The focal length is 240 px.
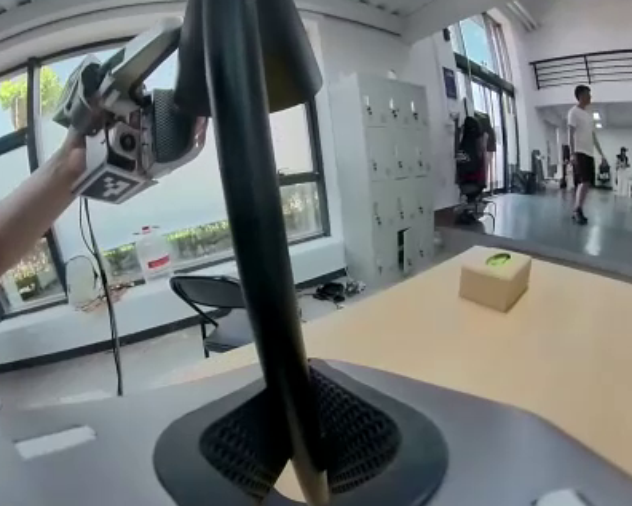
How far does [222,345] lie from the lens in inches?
39.84

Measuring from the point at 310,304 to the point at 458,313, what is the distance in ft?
5.727

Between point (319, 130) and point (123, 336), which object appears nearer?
point (123, 336)

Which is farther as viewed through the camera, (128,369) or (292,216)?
(292,216)

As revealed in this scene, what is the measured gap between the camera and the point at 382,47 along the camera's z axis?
6.859 feet

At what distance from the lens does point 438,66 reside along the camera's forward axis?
2.525 meters

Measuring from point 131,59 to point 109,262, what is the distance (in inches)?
89.44

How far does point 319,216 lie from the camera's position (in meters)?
2.654

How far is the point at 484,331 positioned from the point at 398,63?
300.4 centimetres

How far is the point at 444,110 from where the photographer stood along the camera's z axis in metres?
2.720

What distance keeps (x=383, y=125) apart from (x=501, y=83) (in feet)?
15.730

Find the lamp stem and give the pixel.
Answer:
(251, 222)

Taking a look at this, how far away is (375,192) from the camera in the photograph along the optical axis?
6.327ft

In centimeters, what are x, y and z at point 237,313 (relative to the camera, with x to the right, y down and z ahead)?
(-42.1, 32.9, 124.6)

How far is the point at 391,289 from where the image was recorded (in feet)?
2.051

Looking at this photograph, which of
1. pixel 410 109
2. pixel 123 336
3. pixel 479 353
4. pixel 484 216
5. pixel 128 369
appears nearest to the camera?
pixel 479 353

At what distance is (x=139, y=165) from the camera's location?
0.641ft

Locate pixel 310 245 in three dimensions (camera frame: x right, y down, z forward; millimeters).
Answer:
(-56, -79, 2433)
